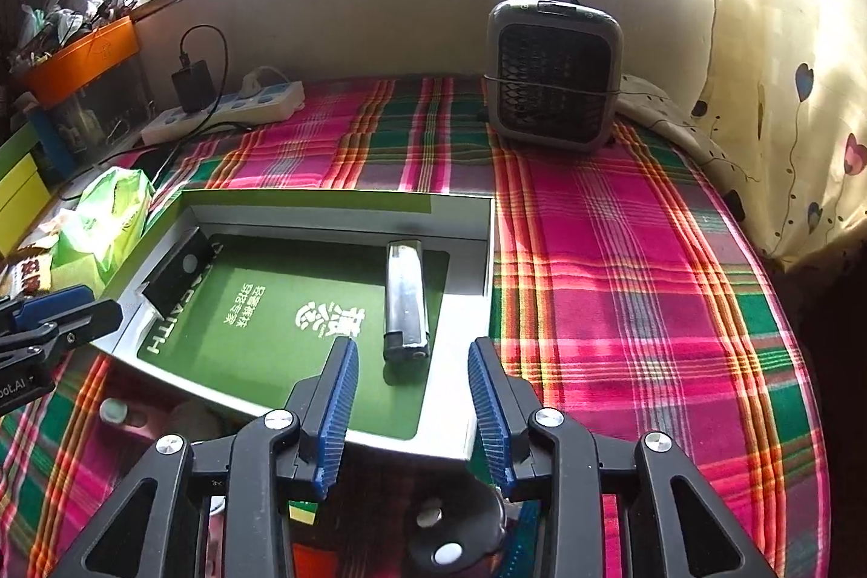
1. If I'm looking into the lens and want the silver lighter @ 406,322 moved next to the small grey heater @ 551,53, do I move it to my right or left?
left
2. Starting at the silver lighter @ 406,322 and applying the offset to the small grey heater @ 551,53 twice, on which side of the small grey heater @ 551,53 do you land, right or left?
right
